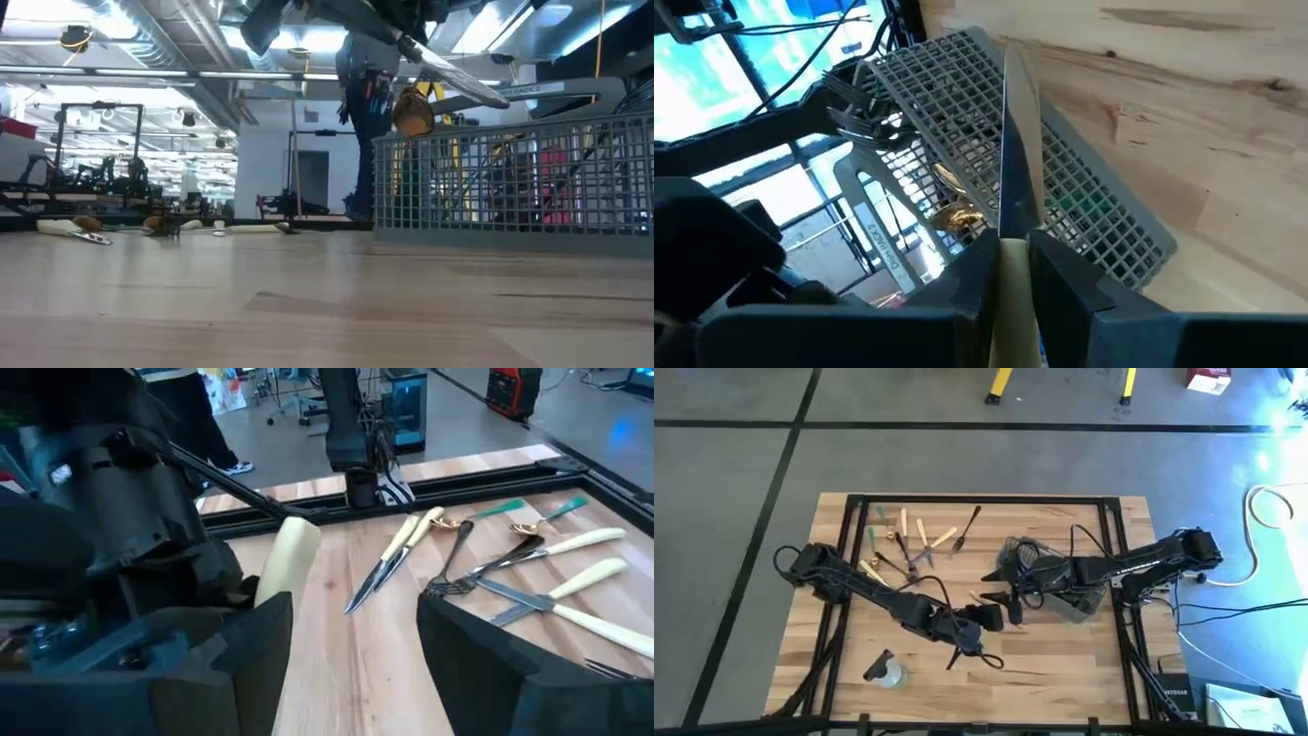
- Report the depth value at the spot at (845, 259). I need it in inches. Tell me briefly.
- About 131.1 inches from the camera.
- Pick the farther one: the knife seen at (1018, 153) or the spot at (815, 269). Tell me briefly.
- The spot at (815, 269) is more distant.
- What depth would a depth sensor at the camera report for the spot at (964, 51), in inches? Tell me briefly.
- 13.8 inches, roughly.
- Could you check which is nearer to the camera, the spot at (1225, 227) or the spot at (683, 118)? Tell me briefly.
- The spot at (1225, 227) is closest.
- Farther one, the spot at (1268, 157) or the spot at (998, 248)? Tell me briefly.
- The spot at (1268, 157) is deeper.
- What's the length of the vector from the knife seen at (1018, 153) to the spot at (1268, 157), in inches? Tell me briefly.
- I'd say 7.2 inches.
